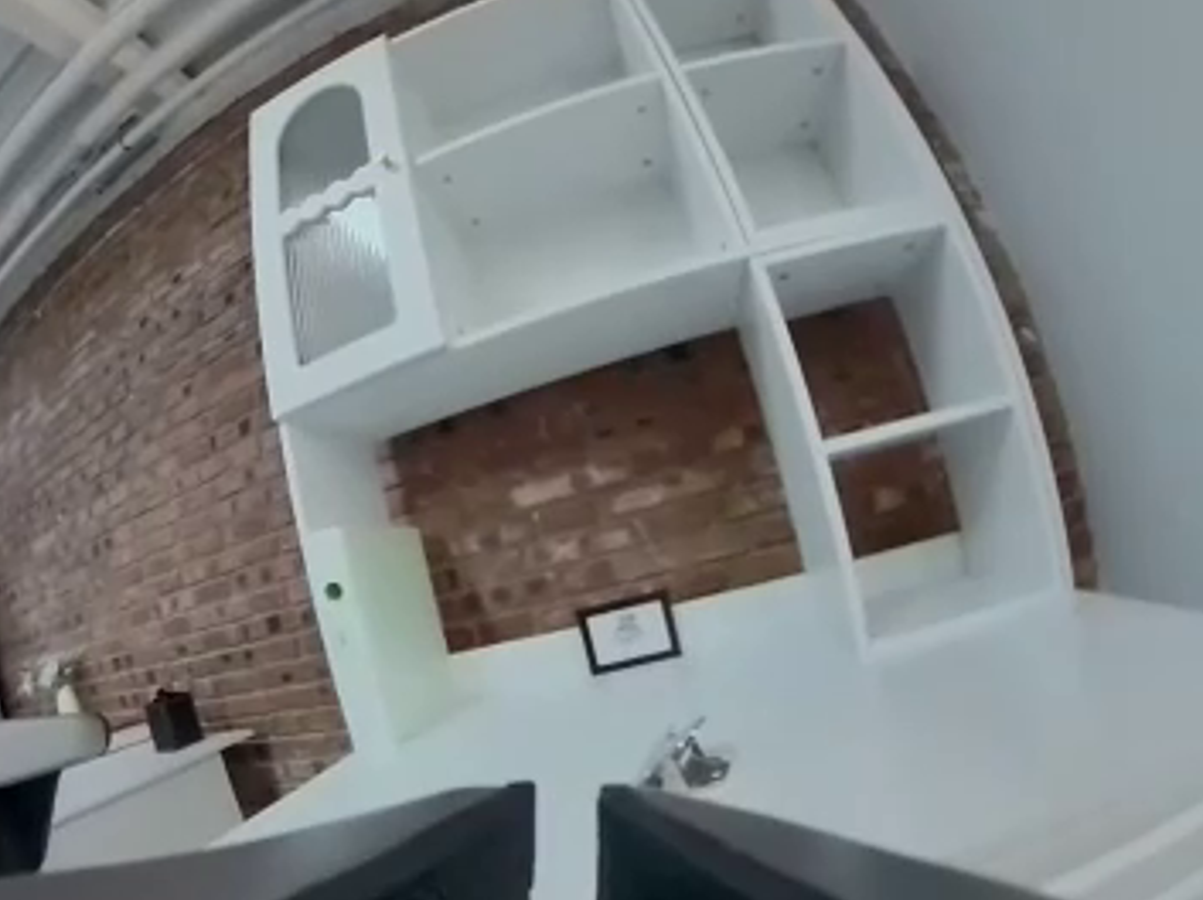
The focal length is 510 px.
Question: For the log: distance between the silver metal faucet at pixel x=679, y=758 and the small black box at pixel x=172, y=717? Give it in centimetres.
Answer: About 117.0 centimetres.

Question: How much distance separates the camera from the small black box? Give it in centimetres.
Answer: About 97.3 centimetres.

